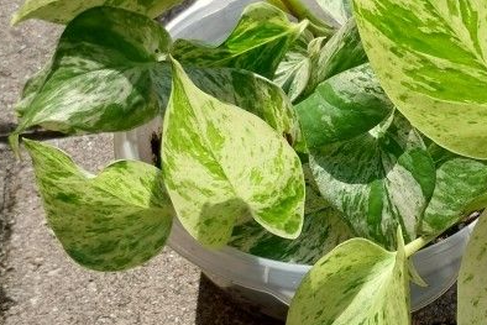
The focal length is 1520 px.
Input: Measure the width of the plastic container from the image. No need to be exact. Tell me briefly.
Output: Approximately 154 millimetres.
Input: Camera distance of the plastic container? No need to be exact. Tell me briefly.
Output: 593 millimetres, roughly.
